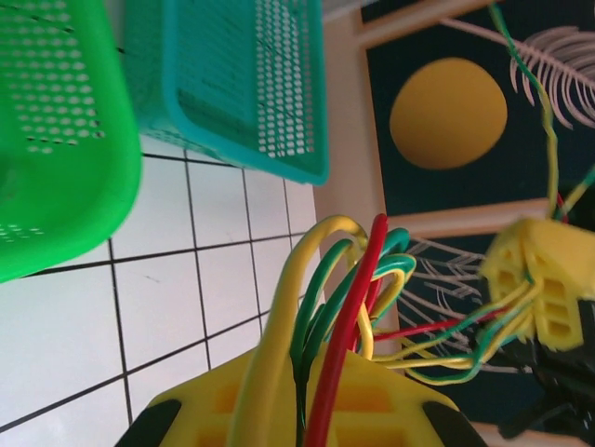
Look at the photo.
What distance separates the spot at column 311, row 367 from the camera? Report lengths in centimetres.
That's 7.7 centimetres.
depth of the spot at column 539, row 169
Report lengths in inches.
It's about 21.3 inches away.
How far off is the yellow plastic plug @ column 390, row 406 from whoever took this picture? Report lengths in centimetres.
Roughly 6.5 centimetres from the viewpoint.
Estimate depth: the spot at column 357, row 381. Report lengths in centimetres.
About 7.2 centimetres.
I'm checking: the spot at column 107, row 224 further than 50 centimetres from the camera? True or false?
false
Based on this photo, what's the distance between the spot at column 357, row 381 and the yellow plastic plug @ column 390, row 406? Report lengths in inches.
Best guess: 0.3 inches.
